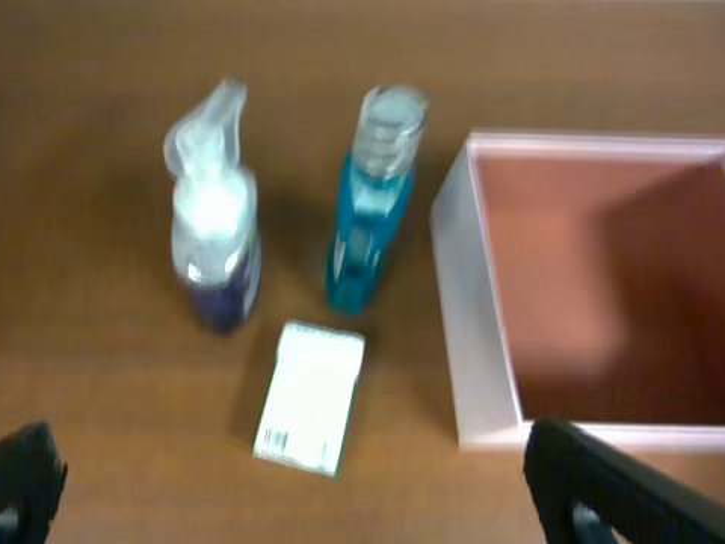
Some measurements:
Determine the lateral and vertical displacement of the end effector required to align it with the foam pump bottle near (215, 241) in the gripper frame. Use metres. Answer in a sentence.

The in-plane displacement from the gripper axis to the foam pump bottle near (215, 241) amounts to 0.045 metres to the left and 0.027 metres down.

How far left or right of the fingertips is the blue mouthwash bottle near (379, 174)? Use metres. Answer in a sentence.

Seen from the wrist camera, the blue mouthwash bottle near (379, 174) is offset from the fingertips by 0.041 metres to the right.

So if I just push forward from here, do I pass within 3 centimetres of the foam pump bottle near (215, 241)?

no

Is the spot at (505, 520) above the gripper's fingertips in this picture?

No.

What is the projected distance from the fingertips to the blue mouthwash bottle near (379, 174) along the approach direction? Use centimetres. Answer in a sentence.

Depth-wise, along the approach, the blue mouthwash bottle near (379, 174) lies in front of the fingers by 17.3 centimetres.

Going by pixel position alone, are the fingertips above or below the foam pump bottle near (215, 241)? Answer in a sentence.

The fingertips appear below the foam pump bottle near (215, 241) in the photo.

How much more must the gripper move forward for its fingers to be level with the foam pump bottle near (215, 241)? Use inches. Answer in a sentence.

In the gripper's forward direction, the gap from the tips to the foam pump bottle near (215, 241) measures 6.7 inches.

